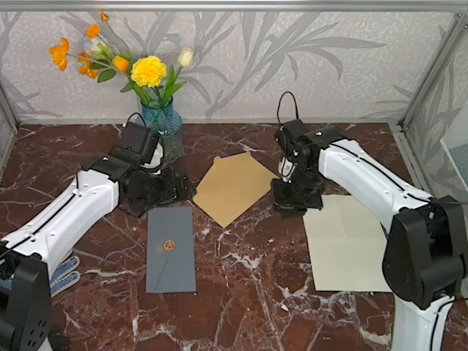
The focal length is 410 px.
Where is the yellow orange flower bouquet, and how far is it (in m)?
(99, 55), 1.029 m
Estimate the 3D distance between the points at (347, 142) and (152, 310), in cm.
52.9
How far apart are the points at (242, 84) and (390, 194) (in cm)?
68.1
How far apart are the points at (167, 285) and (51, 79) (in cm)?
65.4
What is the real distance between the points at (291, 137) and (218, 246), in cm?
33.6
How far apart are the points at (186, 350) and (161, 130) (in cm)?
51.2
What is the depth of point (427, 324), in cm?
57.1
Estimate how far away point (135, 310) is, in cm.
87.9
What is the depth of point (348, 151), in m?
0.660
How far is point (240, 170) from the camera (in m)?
1.117
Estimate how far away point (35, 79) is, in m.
1.160
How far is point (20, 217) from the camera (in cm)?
103.2
